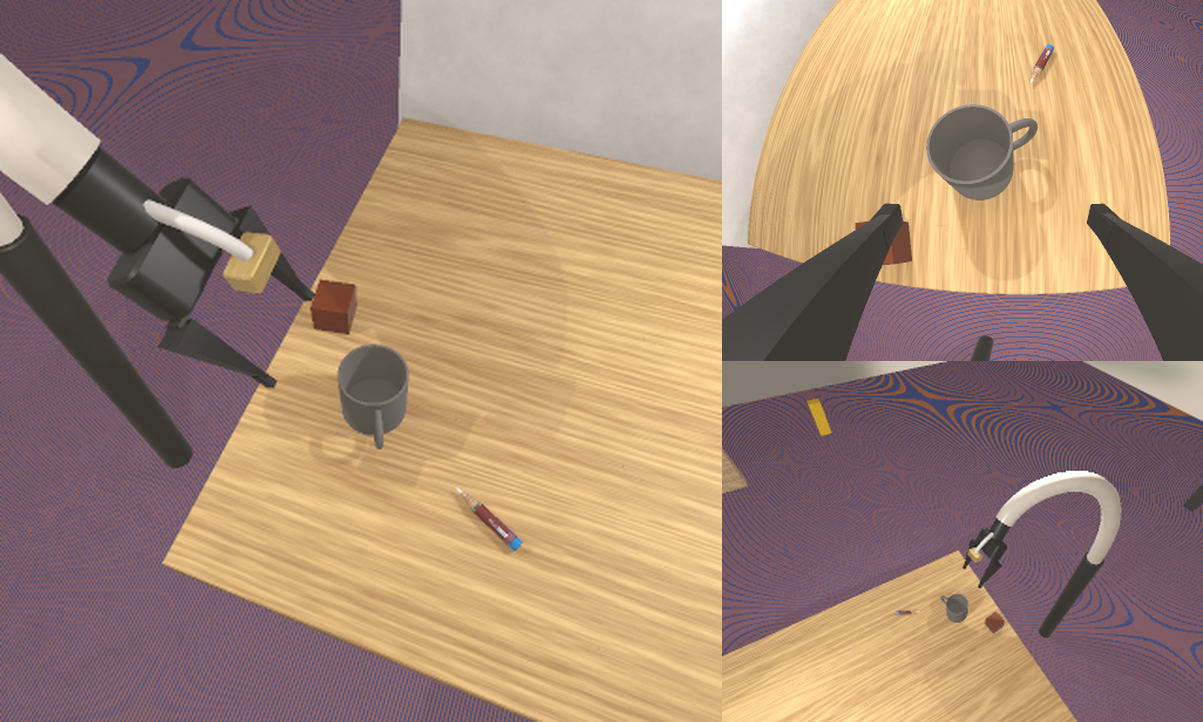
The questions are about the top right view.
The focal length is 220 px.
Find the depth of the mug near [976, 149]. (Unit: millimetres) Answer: approximately 298 millimetres
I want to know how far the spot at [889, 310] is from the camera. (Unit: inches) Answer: approximately 45.4 inches
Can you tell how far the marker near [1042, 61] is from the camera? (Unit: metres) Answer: approximately 0.304 metres
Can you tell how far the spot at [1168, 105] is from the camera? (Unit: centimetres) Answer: approximately 108.8 centimetres
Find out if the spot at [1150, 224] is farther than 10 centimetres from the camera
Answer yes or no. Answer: yes
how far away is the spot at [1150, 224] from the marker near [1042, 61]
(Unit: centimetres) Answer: approximately 28.9 centimetres
